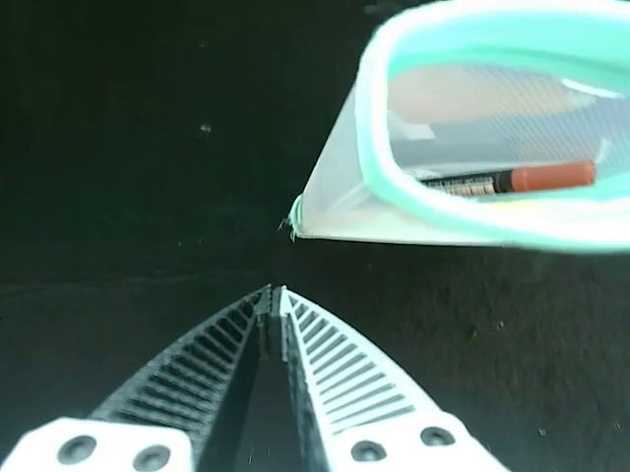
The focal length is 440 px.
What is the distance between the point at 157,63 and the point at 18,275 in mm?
156

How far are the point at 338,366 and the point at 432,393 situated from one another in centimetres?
21.4

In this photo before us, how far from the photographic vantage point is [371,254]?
0.291m

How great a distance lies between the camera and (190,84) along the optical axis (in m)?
0.286

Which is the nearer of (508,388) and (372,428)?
(372,428)

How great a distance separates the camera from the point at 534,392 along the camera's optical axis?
0.295 m

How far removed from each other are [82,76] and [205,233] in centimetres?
12.5

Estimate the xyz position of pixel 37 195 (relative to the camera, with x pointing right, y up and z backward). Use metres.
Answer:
(-0.170, 0.026, -0.273)

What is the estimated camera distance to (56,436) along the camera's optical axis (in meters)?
0.073

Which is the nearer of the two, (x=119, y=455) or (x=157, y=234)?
(x=119, y=455)

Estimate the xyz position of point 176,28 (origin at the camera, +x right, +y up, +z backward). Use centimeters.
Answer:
(-8.9, 13.5, -28.7)

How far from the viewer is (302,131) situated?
29.1 cm

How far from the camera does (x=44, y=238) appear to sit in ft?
0.891

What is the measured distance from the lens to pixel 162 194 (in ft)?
0.920

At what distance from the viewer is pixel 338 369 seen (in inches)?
3.95

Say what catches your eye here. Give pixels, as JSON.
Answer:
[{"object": "red-capped pen", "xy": [537, 177]}]

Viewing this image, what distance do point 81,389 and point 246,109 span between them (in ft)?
0.657
